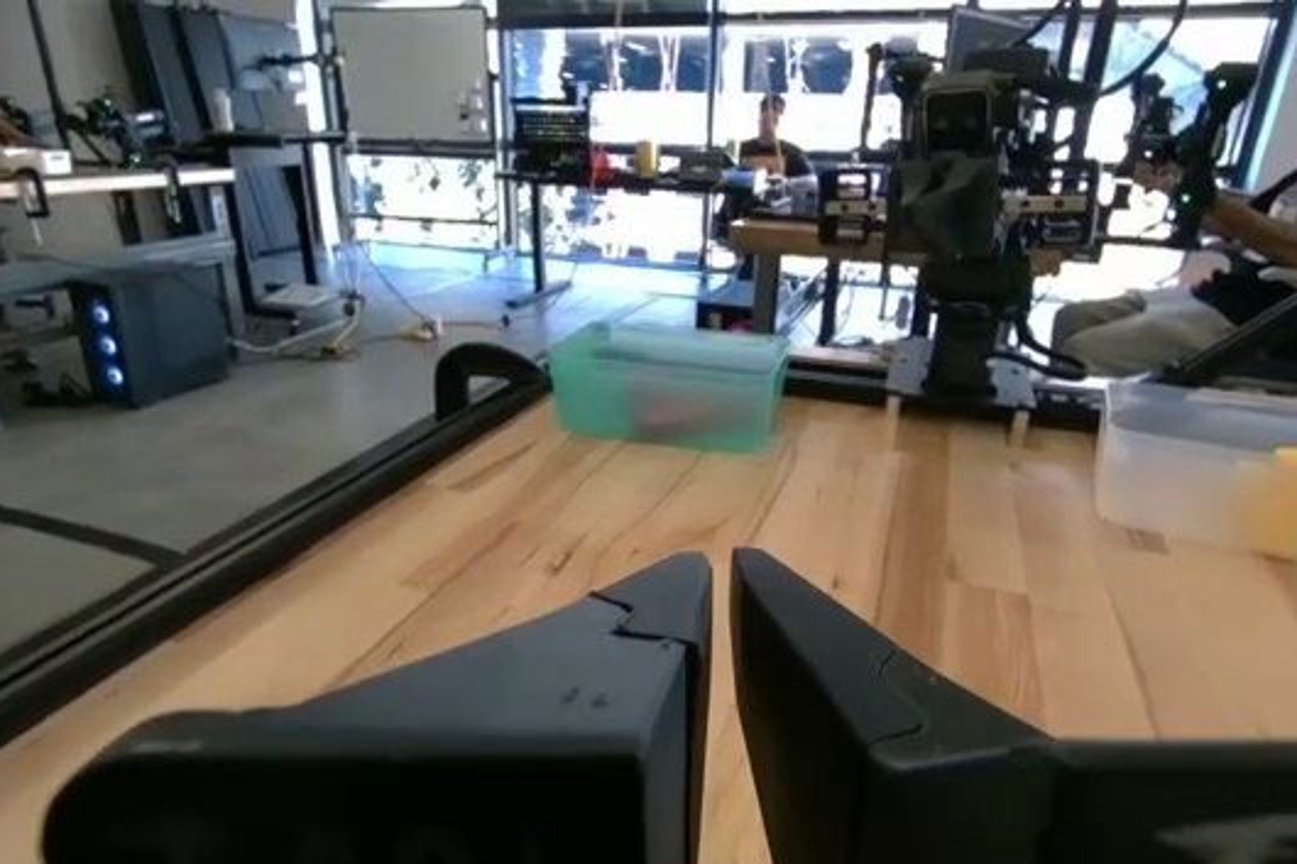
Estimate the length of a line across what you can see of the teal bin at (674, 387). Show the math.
Real size: about 18.3 cm
Edges: (552, 377), (778, 396)
Size in the image = sqrt((778 - 552)^2 + (396 - 377)^2) = 227 px
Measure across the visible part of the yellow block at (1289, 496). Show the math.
Real size: about 6.7 cm
Edges: (1289, 449), (1289, 556)
Size in the image = 556 - 449 = 107 px
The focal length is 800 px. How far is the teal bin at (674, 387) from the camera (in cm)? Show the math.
Distance = focal length * real size / size in the image = 800 * 18.3 / 227 = 64.5 cm
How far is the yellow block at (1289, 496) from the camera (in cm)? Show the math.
Distance = focal length * real size / size in the image = 800 * 6.7 / 107 = 50.1 cm
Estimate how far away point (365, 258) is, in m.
5.29
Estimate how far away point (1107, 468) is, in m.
0.51
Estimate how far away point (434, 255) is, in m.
5.32
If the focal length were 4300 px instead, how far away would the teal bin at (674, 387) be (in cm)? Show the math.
Distance = focal length * real size / size in the image = 4300 * 18.3 / 227 = 346.7 cm
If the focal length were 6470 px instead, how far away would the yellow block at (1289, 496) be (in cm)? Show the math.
Distance = focal length * real size / size in the image = 6470 * 6.7 / 107 = 405.1 cm
